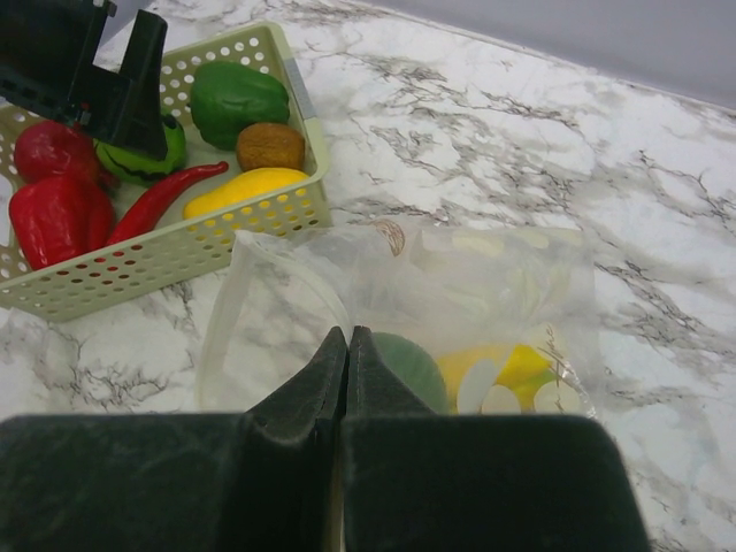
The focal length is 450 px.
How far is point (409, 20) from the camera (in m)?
0.536
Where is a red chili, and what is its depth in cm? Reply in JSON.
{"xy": [142, 217], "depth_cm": 41.3}
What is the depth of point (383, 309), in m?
0.370
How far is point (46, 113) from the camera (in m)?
0.319
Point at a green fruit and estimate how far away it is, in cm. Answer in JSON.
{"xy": [129, 166], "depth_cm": 40.9}
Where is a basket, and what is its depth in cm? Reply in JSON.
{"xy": [182, 250], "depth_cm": 36.5}
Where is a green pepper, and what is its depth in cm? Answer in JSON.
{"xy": [234, 97], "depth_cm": 41.4}
